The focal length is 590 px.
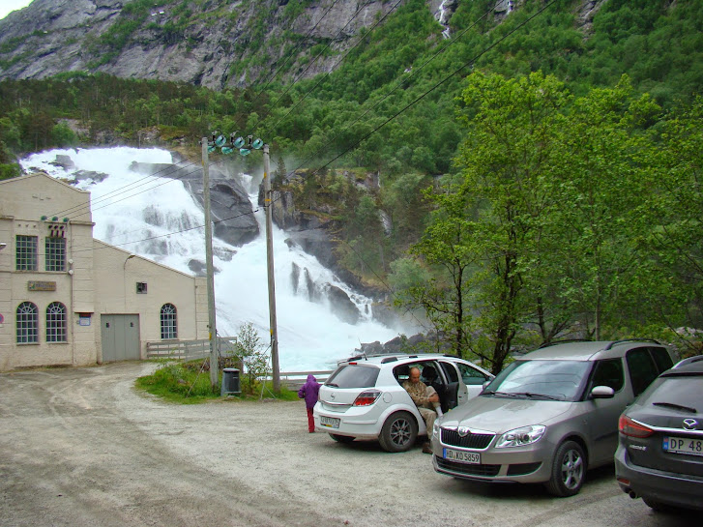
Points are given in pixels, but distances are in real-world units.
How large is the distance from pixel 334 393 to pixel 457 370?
7.25ft

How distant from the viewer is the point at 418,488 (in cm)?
711

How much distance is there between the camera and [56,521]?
609 cm

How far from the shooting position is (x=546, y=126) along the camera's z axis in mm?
14367

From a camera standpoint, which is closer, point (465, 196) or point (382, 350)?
point (465, 196)

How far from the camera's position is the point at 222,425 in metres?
12.9

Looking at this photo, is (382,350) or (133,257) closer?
(133,257)

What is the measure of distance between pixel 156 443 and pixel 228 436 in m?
1.38

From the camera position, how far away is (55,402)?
17.0 m

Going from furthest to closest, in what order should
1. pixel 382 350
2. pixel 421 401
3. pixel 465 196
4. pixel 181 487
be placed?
pixel 382 350
pixel 465 196
pixel 421 401
pixel 181 487

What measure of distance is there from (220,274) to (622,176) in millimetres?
40582

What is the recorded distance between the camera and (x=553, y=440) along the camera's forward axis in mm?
6469

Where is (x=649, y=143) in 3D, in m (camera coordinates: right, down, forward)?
(6.70, -2.70, 13.23)

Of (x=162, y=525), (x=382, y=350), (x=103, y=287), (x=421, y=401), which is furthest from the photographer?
(x=382, y=350)

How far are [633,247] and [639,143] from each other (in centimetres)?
265

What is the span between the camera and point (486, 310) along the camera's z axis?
14.9m

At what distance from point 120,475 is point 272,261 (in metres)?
11.7

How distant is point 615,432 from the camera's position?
7.23 meters

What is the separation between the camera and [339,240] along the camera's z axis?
220ft

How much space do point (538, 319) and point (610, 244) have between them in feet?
11.0

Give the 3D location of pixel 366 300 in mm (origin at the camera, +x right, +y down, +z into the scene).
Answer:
(1358, 3440, 55062)

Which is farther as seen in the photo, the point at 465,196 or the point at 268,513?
the point at 465,196

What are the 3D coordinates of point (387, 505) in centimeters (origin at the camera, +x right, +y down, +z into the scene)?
(39, 265, 645)
